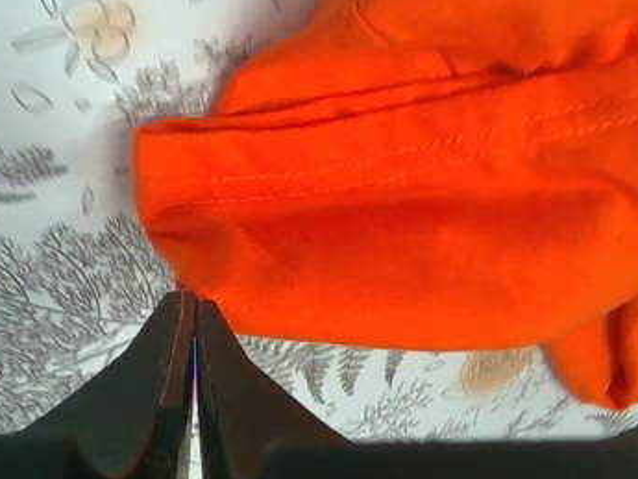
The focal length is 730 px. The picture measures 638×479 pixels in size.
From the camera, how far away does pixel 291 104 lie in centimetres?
18.6

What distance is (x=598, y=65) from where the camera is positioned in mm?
224

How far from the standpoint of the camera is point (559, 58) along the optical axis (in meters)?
0.21

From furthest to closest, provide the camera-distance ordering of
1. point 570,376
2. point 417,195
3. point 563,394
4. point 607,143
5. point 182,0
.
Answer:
point 563,394, point 570,376, point 607,143, point 417,195, point 182,0

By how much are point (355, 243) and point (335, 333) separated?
24mm

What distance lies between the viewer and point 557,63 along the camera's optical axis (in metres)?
0.22

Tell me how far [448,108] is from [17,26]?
0.375 ft

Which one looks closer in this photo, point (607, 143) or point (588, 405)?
point (607, 143)

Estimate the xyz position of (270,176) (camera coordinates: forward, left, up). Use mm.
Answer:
(187, 13, 16)

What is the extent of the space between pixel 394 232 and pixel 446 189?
0.88 inches

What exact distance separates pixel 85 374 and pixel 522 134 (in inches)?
5.68

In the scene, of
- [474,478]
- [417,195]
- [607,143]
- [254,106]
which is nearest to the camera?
[474,478]

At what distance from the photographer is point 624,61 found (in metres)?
0.23

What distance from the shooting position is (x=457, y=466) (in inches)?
1.36

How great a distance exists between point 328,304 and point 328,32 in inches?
2.63

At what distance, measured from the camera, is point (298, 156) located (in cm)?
18.8

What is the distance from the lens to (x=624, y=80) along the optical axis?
226 mm

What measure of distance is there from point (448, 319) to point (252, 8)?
96mm

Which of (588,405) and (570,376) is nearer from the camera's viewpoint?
(570,376)

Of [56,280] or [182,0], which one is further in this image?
[56,280]

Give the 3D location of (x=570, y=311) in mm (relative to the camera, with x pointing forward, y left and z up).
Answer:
(223, -71, -21)

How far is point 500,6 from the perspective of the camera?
180 millimetres

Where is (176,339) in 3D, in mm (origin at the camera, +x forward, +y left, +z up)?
(114, 23, -16)
